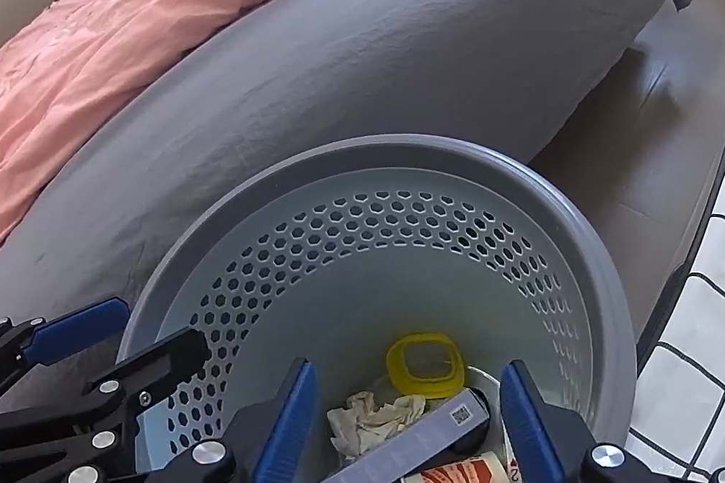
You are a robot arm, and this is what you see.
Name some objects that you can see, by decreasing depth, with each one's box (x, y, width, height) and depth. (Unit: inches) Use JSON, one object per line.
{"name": "yellow plastic lid", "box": [386, 332, 79, 67], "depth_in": 16.3}
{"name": "crumpled white tissue", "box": [327, 391, 99, 70], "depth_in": 15.3}

